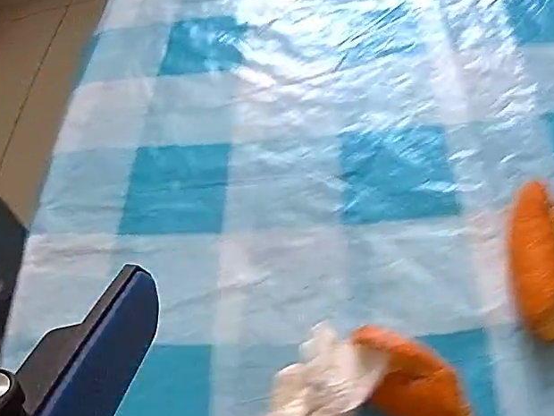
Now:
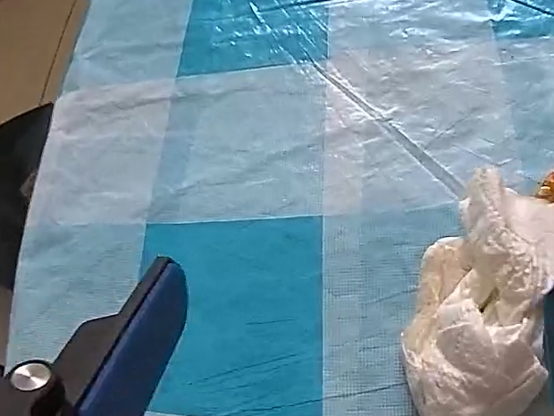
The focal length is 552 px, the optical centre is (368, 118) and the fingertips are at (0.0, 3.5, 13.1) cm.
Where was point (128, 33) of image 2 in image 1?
[81, 193]
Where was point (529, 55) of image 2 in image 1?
[365, 237]
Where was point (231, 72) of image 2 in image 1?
[156, 235]
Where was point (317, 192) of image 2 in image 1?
[210, 328]
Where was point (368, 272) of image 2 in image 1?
[241, 383]
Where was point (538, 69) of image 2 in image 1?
[370, 248]
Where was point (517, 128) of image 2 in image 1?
[350, 292]
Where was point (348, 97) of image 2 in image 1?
[235, 262]
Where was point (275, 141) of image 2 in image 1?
[184, 291]
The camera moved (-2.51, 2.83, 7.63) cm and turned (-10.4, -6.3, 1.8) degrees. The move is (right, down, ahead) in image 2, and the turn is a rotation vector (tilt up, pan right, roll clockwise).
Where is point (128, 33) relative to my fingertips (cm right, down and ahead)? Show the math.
Same point in image 1: (81, 193)
Lens distortion: too large to triangulate
Estimated depth ≈ 20.7 cm
Right of the camera ≈ -9.8 cm
Down from the camera ≈ -3.4 cm
From the fingertips = (right, down, depth) − fingertips = (-9.8, -3.4, 20.7) − (0.0, 3.5, 13.1) = (-9.8, -6.9, 7.6) cm
Between the fingers? no
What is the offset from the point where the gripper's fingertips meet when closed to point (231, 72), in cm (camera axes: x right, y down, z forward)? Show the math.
Same point in image 1: (156, 235)
Lens distortion: too large to triangulate
Estimated depth ≈ 18.6 cm
Right of the camera = (x − centre x) × depth ÷ focal length = (231 − 368) × 18.6 ÷ 552 = -4.6 cm
Down from the camera = (y − centre y) × depth ÷ focal length = (72 − 118) × 18.6 ÷ 552 = -1.6 cm
From the fingertips = (right, down, depth) − fingertips = (-4.6, -1.6, 18.6) − (0.0, 3.5, 13.1) = (-4.6, -5.1, 5.5) cm
Between the fingers? no
